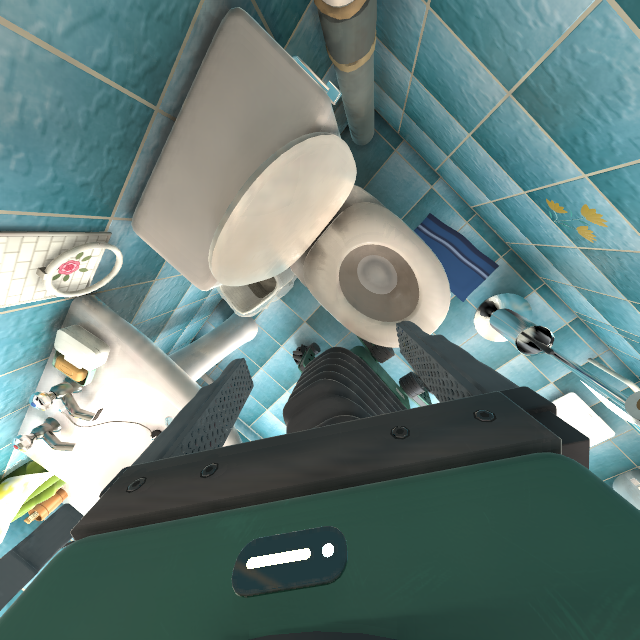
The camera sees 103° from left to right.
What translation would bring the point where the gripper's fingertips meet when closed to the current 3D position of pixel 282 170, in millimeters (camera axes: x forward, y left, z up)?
(154, 52, 226)

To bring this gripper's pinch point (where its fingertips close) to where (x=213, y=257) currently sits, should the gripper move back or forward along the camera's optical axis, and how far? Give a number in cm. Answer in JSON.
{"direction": "forward", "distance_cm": 18.9}

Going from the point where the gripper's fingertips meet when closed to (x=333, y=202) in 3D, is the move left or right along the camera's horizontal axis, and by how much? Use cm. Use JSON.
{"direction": "right", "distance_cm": 3.2}

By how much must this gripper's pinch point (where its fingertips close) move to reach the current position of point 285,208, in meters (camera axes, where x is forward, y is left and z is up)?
(0.250, 0.061, 0.218)

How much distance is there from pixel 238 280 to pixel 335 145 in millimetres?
298

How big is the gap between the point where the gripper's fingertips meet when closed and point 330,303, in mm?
642

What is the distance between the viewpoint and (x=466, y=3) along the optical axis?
37.1 cm

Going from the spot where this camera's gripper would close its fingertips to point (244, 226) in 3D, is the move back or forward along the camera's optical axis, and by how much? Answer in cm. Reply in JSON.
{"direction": "forward", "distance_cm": 18.7}

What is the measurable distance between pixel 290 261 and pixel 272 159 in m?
0.41

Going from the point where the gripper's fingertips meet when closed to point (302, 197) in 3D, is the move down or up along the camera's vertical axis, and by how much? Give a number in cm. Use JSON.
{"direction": "up", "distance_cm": 24.7}

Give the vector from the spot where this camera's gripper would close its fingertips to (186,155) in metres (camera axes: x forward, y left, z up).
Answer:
(0.223, 0.217, 0.291)

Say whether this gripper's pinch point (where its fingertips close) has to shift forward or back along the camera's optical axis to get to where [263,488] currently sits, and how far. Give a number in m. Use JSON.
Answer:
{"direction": "back", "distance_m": 0.127}

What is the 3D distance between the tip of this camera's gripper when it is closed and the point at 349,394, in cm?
53.6

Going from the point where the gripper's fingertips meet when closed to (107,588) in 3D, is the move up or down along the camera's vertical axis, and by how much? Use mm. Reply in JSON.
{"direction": "down", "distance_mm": 21}

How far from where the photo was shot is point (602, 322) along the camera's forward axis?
2.945 ft

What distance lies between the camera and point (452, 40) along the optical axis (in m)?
0.44

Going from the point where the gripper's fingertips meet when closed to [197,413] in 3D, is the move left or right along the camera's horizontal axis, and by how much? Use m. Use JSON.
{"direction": "left", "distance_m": 0.060}

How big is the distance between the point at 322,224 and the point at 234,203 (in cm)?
40.6

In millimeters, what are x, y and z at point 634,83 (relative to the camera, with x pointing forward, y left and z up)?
(294, -367, 276)

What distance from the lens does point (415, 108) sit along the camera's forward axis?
719mm
